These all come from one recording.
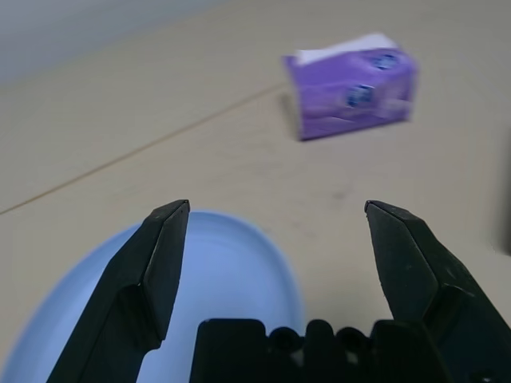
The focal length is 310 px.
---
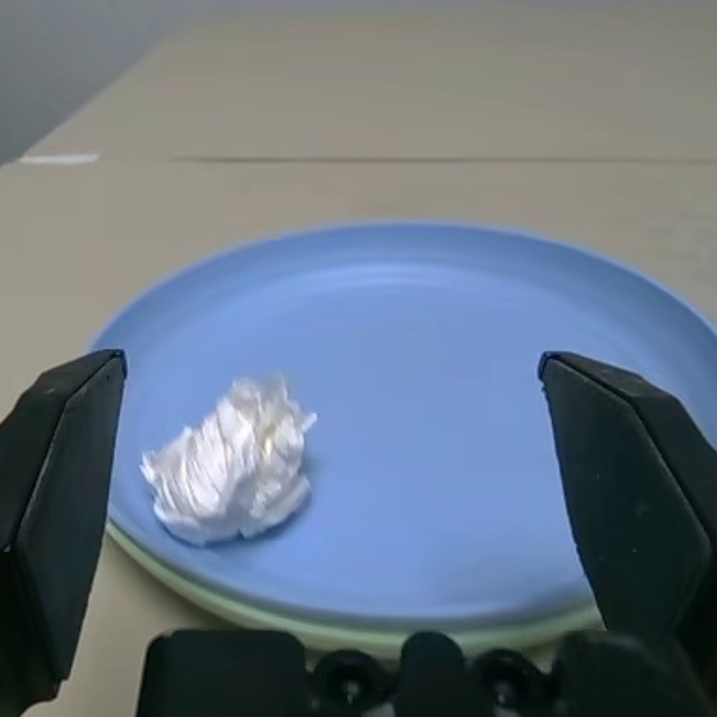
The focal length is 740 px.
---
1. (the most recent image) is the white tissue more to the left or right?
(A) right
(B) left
(B) left
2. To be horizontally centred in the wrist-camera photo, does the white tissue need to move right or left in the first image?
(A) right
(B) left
(B) left
